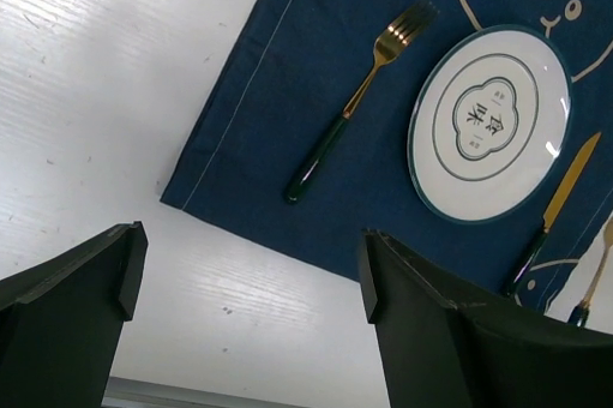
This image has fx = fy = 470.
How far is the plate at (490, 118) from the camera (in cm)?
41.2
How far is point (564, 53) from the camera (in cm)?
43.7
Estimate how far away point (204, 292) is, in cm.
39.5
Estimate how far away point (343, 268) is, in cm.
42.7
